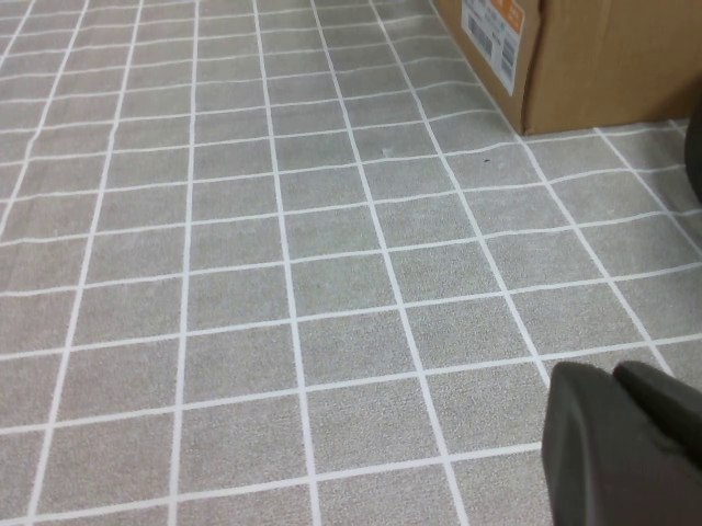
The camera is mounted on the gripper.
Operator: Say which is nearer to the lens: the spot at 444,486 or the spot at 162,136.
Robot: the spot at 444,486
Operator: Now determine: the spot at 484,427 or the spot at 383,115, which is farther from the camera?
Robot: the spot at 383,115
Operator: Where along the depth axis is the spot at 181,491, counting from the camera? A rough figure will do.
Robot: around 0.24 m
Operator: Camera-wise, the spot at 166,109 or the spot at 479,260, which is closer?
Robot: the spot at 479,260
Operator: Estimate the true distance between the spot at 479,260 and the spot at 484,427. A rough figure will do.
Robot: around 0.10 m
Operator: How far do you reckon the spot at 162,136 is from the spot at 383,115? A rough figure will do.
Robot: around 0.14 m
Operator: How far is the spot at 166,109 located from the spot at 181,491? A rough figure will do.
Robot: around 0.28 m
